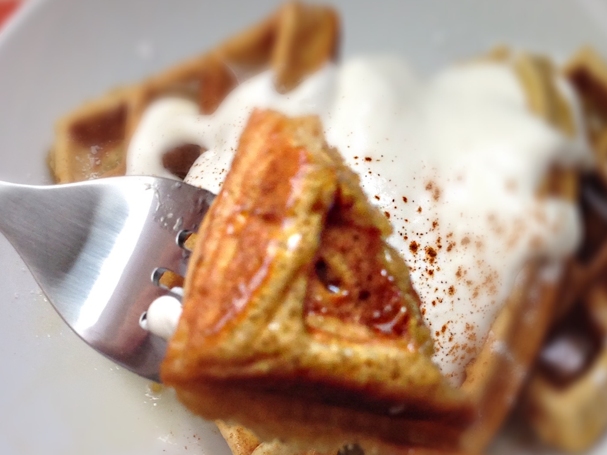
Prompt: Please report the distance between the lens and the waffle piece on fork. Tell me briefly.
Response: 273 mm.

Prompt: how far away is the point at 138,294 from the camera in this shot
Tell me briefly.
Response: The point at 138,294 sits about 283 mm away.

Prompt: How much is the distance from the point at 410,392 to the point at 46,258? Tell me briefly.
Response: Around 72 mm, point to point.

Prompt: Measure the straight-line distance from the waffle piece on fork at 305,308 to the point at 66,267. Tell me briefly.
Response: Estimated: 47 mm.

